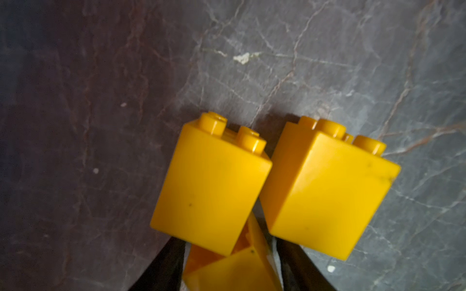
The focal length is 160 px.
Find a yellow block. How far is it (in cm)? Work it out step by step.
Location: (220, 165)
Opposite edges: (169, 165), (256, 198)
Span in the image = sqrt((256 - 169)^2 + (198 - 165)^2) = 93 px
True span ≈ 3.2 cm
Depth = focal length * true span / span in the image = 160 * 3.2 / 93 = 5.5 cm
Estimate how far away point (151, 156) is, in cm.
8.7
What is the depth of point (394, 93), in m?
0.08
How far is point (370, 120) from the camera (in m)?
0.08
